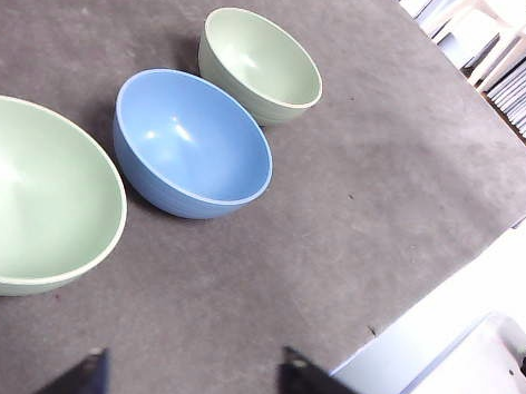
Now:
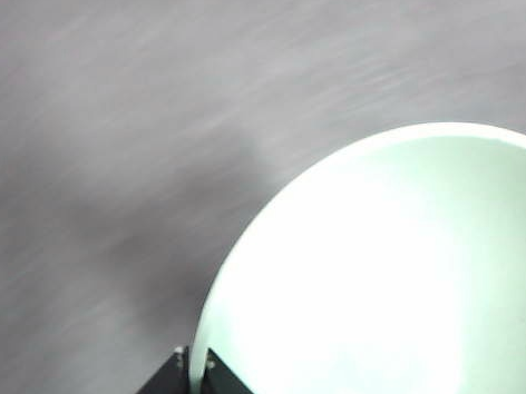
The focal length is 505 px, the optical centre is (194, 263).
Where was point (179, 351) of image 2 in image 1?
on the gripper
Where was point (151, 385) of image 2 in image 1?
on the gripper
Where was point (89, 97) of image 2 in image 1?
out of view
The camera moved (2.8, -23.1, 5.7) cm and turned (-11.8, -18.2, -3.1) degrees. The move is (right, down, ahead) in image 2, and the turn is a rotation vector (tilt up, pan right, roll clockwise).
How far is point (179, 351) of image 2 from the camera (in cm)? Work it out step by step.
Same point in image 1: it moves with the camera, so can't triangulate
Depth by eye ≈ 12.9 cm
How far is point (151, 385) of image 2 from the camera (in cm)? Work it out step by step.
Same point in image 1: it moves with the camera, so can't triangulate
Depth by eye ≈ 10.7 cm
